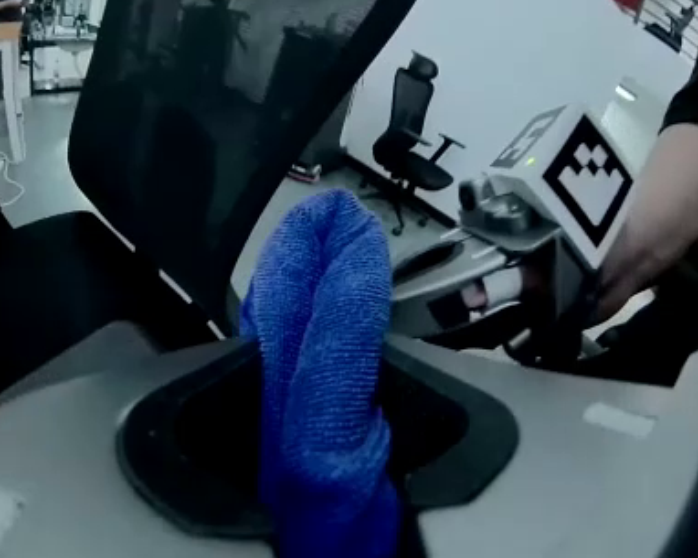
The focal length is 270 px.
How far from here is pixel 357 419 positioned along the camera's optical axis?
3.53 inches

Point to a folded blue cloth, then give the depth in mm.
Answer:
(318,280), 105 mm

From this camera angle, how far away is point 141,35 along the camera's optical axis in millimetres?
210

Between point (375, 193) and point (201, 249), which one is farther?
point (375, 193)

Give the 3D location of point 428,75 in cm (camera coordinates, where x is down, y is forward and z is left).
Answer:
(-140.6, 160.1, -62.2)

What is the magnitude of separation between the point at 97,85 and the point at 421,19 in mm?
2304

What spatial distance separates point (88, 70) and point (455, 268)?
0.583 m

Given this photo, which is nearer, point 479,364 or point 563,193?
point 479,364

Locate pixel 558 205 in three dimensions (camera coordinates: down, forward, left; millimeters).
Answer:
(-29, 116, -103)

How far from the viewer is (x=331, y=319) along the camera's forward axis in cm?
9.6

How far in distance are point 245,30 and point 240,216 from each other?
203 mm

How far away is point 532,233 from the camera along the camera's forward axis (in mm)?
132

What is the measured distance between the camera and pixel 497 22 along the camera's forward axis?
4.279ft

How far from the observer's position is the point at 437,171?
6.007ft

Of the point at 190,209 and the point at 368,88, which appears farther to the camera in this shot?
the point at 368,88

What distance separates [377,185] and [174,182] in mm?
2212

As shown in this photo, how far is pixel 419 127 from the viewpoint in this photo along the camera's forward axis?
1.840 m

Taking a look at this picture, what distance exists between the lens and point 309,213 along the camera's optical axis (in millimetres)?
105
